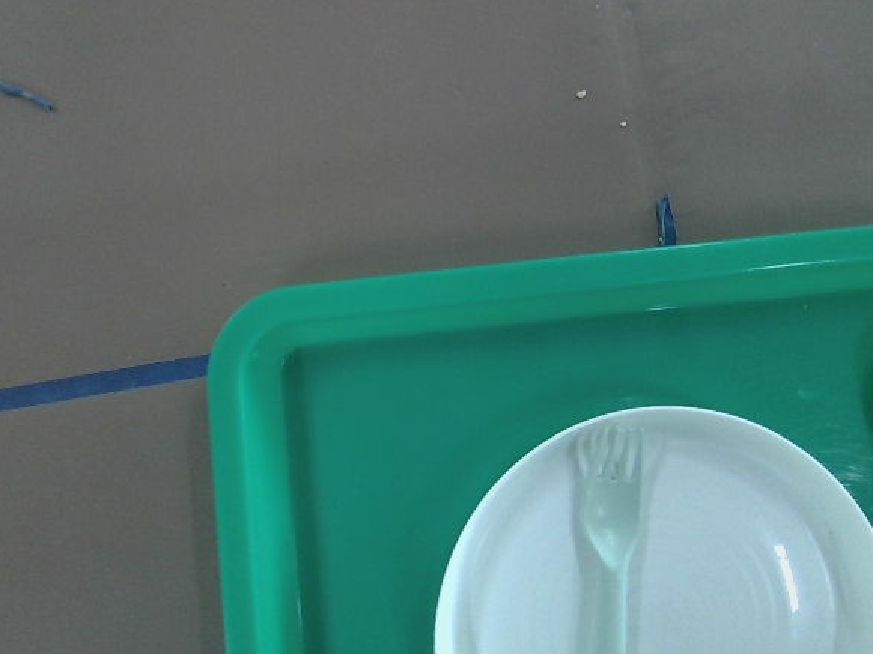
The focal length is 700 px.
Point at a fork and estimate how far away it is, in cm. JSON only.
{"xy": [610, 450], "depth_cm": 29.2}
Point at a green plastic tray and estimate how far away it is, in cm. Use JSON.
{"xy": [377, 399], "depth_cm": 30.5}
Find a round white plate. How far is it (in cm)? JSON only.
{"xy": [754, 555], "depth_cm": 29.0}
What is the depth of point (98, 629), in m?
0.305
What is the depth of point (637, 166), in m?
0.313
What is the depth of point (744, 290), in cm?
29.9
